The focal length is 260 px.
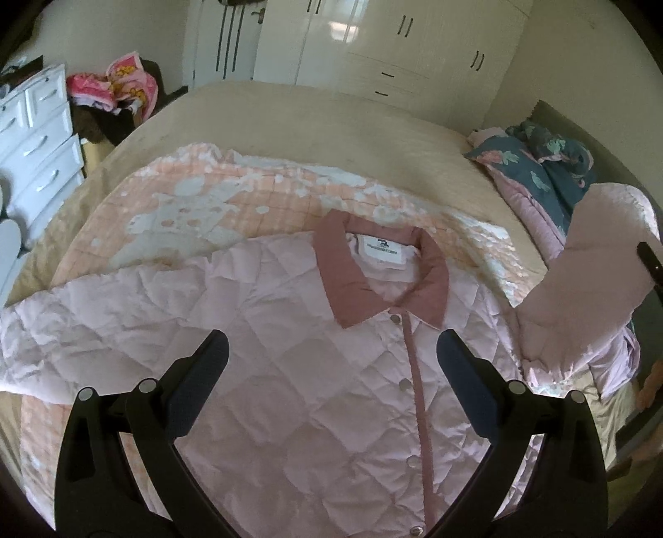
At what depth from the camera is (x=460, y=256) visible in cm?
50.2

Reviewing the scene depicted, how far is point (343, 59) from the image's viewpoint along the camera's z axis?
1.737m

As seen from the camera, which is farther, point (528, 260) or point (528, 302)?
point (528, 260)

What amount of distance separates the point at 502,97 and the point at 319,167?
2654mm

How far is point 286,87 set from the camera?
1114 mm

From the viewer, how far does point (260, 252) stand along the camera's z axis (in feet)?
1.131

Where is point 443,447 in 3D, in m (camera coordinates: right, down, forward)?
(0.136, 0.226, 0.229)

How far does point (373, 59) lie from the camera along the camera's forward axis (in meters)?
1.729

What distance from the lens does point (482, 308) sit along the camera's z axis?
38.6 cm

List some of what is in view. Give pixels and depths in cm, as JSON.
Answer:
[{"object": "pale pink quilted jacket", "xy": [298, 373], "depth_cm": 25.8}, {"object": "peach patterned blanket", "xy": [199, 202], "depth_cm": 41.5}, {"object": "dusty-rose collar", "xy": [384, 274], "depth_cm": 39.4}]

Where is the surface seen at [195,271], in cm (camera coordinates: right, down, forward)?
(-17.5, 1.1, 29.5)

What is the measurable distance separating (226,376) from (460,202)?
74.6 cm

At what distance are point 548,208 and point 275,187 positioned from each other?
0.934 metres

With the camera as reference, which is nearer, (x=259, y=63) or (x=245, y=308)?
(x=245, y=308)

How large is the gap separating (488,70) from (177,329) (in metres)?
3.040

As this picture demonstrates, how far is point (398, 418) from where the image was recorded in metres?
0.251

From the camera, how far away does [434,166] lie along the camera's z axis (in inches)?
32.51

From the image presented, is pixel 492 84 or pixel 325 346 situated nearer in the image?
pixel 325 346
